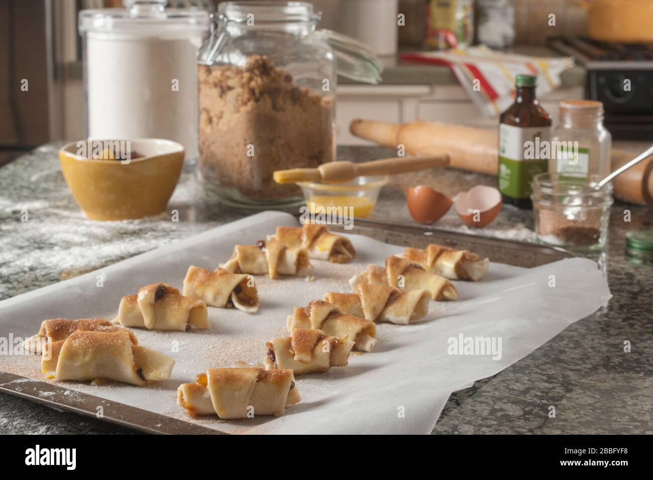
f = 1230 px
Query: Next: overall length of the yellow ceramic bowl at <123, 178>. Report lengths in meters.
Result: Judging from the image, the yellow ceramic bowl at <123, 178> is about 0.11 m long.
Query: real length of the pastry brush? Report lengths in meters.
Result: Judging from the image, the pastry brush is about 0.18 m long.
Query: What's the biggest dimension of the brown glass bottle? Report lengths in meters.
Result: Taking its longest dimension, the brown glass bottle measures about 0.13 m.
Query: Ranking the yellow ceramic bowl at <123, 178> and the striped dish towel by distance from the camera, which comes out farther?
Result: Between the yellow ceramic bowl at <123, 178> and the striped dish towel, the one lying at greater depth is the striped dish towel.
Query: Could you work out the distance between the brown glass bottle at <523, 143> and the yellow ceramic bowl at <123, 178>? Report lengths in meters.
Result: In the real scene, the brown glass bottle at <523, 143> and the yellow ceramic bowl at <123, 178> are separated by 0.40 m, point to point.
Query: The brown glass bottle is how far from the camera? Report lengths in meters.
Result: From the viewpoint of this photo, the brown glass bottle is 1.24 m away.
